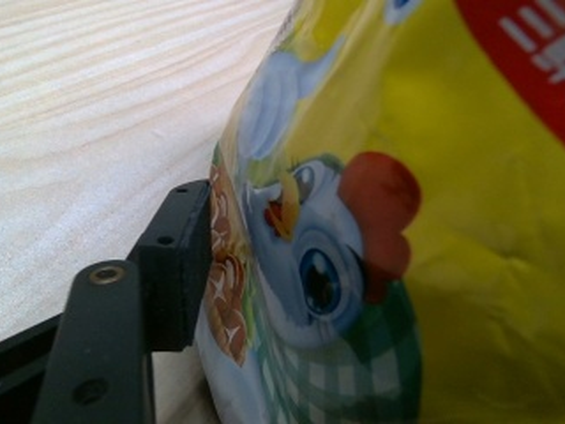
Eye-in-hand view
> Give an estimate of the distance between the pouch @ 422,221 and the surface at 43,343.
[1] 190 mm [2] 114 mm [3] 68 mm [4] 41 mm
3
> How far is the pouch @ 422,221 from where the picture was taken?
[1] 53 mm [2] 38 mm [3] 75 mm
1
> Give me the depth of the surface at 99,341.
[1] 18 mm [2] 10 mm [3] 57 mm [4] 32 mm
3
